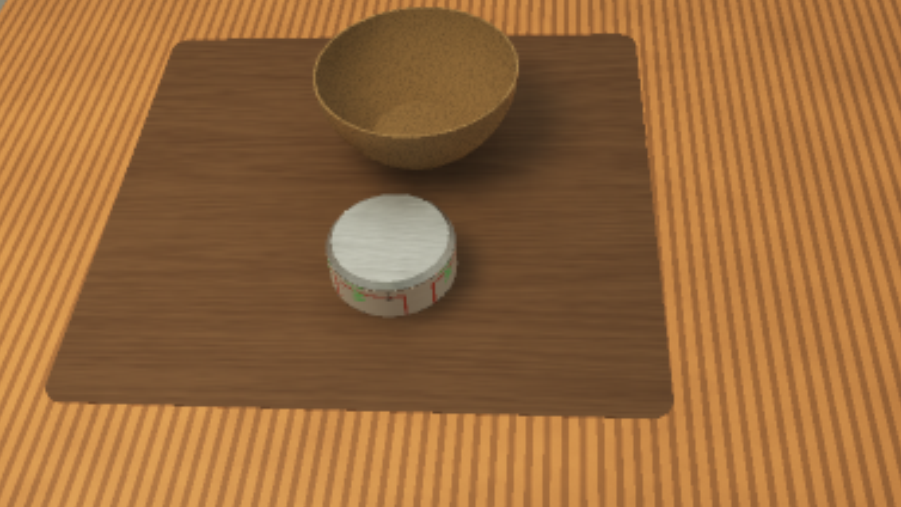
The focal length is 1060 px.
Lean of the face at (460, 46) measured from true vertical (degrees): 24°
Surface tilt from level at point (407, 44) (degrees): 65°
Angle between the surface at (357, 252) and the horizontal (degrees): 0°
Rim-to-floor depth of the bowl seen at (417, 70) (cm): 6.3cm
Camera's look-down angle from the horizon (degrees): 49°
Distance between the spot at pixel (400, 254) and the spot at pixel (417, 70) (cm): 20.3cm
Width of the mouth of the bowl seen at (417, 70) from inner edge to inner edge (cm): 14.4cm
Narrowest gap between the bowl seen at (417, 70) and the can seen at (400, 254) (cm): 2.5cm
